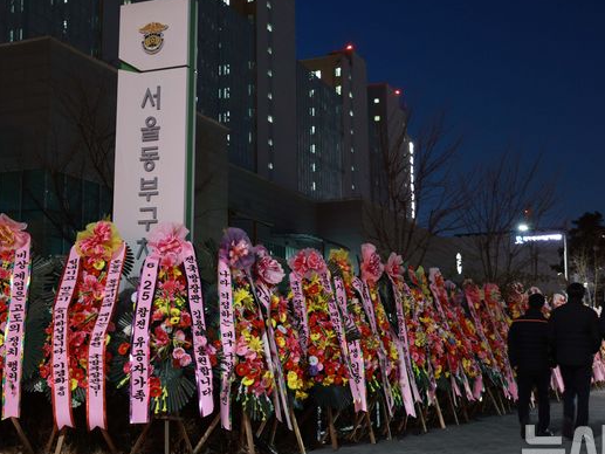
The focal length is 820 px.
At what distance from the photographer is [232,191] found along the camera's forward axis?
158 feet

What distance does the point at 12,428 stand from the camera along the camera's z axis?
900cm

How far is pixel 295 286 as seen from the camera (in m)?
9.65

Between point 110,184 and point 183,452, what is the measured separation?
20.5 meters

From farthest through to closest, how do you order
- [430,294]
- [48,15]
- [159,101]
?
[48,15] > [430,294] > [159,101]

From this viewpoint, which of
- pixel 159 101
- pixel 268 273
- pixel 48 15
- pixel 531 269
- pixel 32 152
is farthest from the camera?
pixel 48 15

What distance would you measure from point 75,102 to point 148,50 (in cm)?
2060

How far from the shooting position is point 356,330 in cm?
1006

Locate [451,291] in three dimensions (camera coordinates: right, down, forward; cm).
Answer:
(245, 107, 1359)

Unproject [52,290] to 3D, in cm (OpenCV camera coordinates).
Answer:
(-271, 69, 892)

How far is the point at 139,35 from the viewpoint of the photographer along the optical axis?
10.8m

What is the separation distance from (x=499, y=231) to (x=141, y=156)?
20.7m

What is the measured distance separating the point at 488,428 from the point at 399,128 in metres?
15.7

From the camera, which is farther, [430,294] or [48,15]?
[48,15]

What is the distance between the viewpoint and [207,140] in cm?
3918

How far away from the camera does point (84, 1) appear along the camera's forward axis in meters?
54.6

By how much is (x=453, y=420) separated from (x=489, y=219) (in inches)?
690

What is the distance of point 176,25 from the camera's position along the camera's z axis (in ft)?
35.2

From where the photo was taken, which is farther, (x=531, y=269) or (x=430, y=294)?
(x=531, y=269)

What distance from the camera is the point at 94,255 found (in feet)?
28.0

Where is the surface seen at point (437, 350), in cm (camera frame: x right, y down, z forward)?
(195, 179, 1191)

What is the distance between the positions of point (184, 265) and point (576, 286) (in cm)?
474

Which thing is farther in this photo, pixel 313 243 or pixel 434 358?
pixel 313 243
